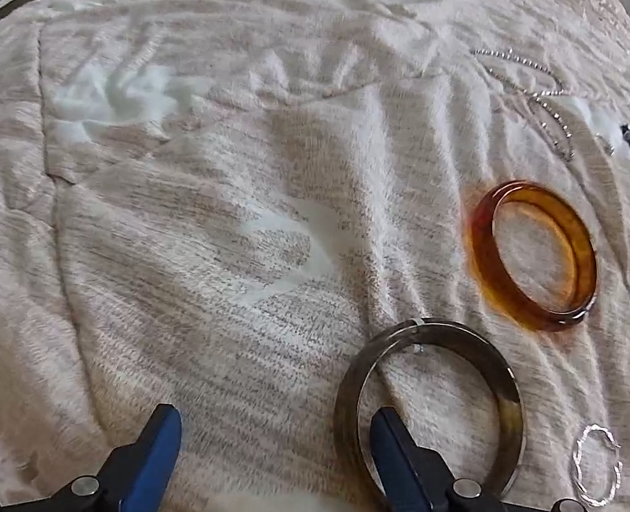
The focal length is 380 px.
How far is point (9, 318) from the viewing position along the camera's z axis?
11.1cm

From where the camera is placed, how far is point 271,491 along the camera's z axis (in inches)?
3.85

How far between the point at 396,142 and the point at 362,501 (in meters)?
0.15

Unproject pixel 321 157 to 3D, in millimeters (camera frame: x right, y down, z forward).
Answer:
(3, -43, 163)

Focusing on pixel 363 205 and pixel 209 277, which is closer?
pixel 209 277

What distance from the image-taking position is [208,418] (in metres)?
0.11

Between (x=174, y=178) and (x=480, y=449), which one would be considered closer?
(x=480, y=449)

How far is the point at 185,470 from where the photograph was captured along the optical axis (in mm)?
97

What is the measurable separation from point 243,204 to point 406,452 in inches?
4.21

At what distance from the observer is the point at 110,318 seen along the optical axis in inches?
4.72

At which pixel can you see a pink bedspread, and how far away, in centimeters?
(205, 239), 13.9 centimeters

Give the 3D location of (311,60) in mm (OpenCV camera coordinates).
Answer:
(1, -111, 196)

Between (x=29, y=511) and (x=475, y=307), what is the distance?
0.523ft

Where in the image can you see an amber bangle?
[538, 255]

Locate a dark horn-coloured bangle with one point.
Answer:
(511,388)

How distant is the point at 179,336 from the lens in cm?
12.0

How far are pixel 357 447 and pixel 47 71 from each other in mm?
292

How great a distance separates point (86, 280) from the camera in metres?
0.13

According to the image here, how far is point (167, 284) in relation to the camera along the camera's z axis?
12.9 centimetres

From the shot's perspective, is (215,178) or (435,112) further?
(435,112)
